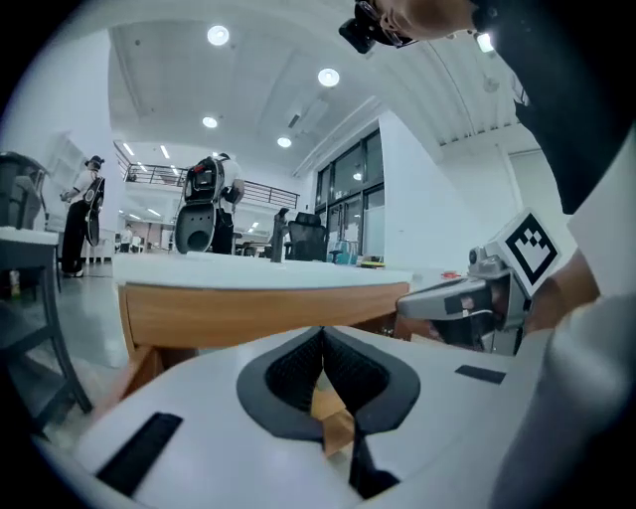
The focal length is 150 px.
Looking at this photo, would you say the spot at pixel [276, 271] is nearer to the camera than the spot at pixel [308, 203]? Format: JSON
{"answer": true}
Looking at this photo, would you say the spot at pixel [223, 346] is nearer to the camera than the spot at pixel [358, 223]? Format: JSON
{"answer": true}
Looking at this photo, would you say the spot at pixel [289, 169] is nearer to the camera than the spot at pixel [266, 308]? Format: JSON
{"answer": false}
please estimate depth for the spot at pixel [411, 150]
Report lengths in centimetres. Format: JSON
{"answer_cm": 239}
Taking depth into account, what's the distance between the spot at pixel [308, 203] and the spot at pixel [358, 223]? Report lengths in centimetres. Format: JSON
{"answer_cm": 266}
